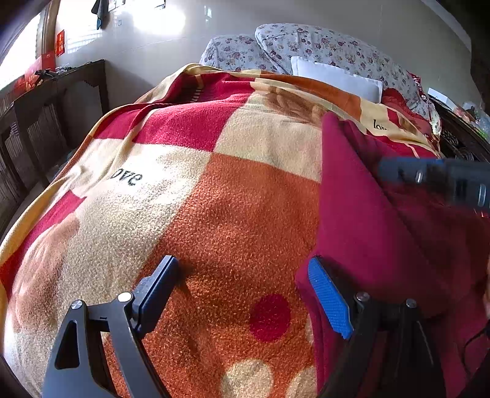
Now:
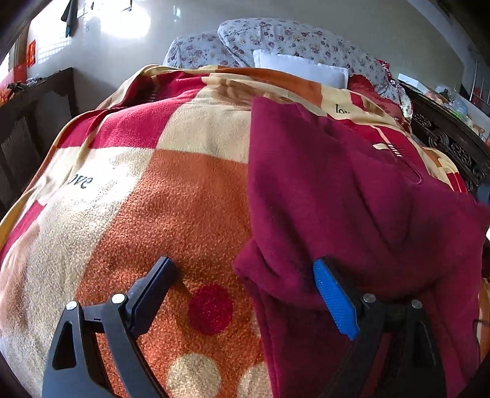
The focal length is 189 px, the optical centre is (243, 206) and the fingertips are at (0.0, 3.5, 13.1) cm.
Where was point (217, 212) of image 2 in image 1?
[279, 224]
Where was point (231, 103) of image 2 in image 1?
[283, 113]
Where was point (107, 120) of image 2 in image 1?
[153, 115]
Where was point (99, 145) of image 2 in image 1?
[145, 141]
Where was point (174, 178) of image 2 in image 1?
[235, 184]
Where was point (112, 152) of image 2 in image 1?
[162, 150]
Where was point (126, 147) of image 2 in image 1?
[178, 147]
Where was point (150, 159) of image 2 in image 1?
[207, 163]
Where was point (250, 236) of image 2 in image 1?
[309, 249]
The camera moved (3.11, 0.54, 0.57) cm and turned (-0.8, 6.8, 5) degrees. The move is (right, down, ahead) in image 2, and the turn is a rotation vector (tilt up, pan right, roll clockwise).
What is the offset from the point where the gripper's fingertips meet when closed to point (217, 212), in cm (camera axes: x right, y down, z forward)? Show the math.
Same point in image 1: (279, 224)
Lens distortion: small
Corrected for the turn = (279, 224) rotated by (0.8, -6.8, -5) degrees = (257, 219)
Parallax in x = 257 - 217 = 40 px
Pixels from centre = 257 - 243 = 14 px
Depth = (focal length * move right - pixels from centre * move ahead) / parallax = (189 * 3.11 - 14 * 0.57) / 40 = (587.79 - 7.98) / 40 = 579.81 / 40 = 14.5 cm
Right of the camera = (x - centre x) * depth / focal length = (217 - 243) * 14.5 / 189 = -2.0 cm
Down from the camera = (y - centre y) * depth / focal length = (212 - 206) * 14.5 / 189 = 0.5 cm
Offset = (right, down, depth) - fingertips = (-2.0, 0.5, 14.5) - (0.0, 3.5, 13.1) = (-2.0, -3.0, 1.4) cm
Between the fingers? no
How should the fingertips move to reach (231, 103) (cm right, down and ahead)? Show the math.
Same point in image 1: (283, 113)
Lens distortion: too large to triangulate
Depth ~ 22.6 cm
Right of the camera ~ -1.7 cm
Down from the camera ~ -13.8 cm
Offset = (right, down, depth) - fingertips = (-1.7, -13.8, 22.6) - (0.0, 3.5, 13.1) = (-1.7, -17.3, 9.5) cm
Between the fingers? no
